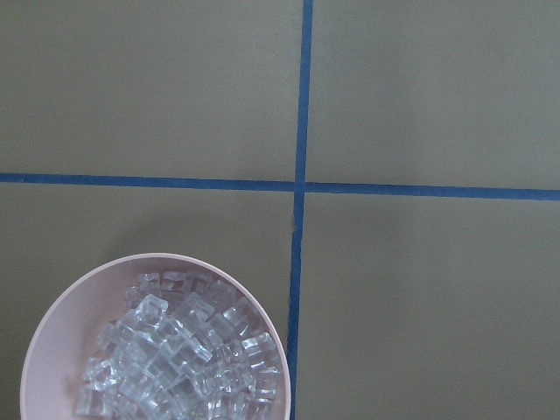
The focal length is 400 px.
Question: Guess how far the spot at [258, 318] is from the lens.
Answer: 32.7 cm

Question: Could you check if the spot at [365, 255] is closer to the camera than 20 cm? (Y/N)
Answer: N

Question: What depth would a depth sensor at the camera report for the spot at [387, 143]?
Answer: 40.3 cm

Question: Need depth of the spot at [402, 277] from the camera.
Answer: 38.8 cm

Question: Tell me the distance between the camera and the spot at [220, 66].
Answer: 42.5 cm

